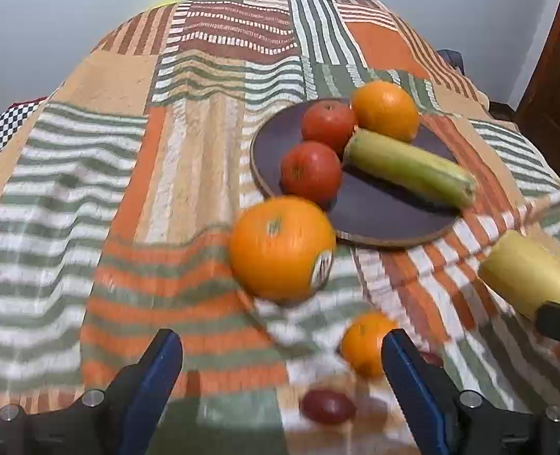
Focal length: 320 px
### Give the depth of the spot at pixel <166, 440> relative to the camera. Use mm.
The spot at pixel <166, 440> sits about 126 millimeters away.

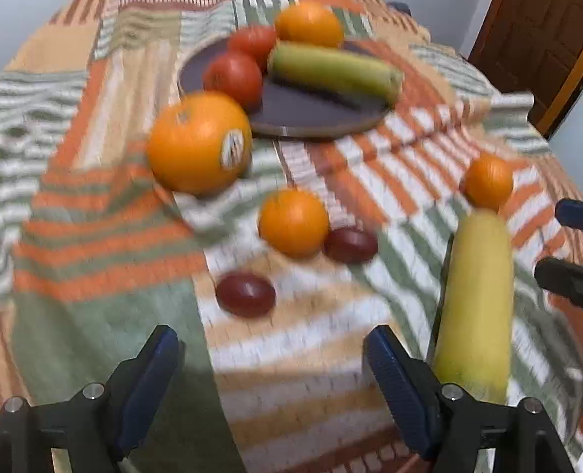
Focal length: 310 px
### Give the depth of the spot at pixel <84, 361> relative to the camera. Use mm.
The spot at pixel <84, 361> sits about 104 millimeters away.

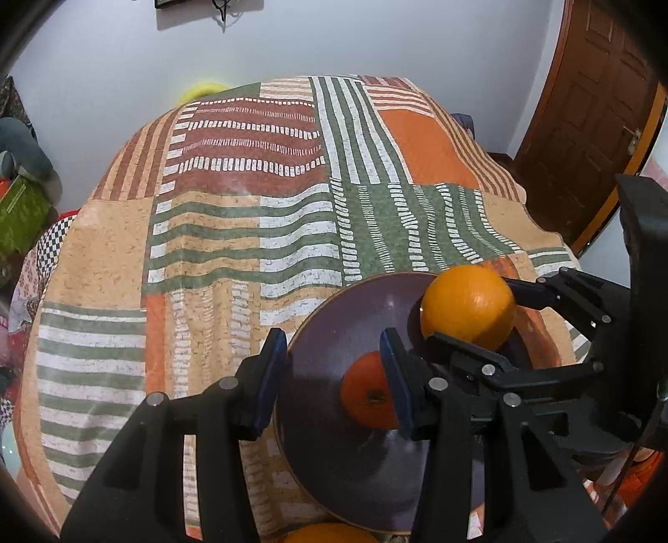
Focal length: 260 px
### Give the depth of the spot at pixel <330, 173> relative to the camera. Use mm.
The spot at pixel <330, 173> sits about 267 millimeters away.

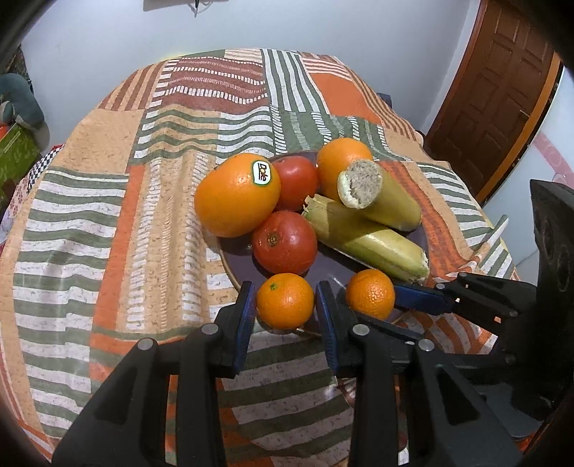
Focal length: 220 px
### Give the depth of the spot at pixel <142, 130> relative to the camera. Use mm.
The spot at pixel <142, 130> sits about 229 millimeters away.

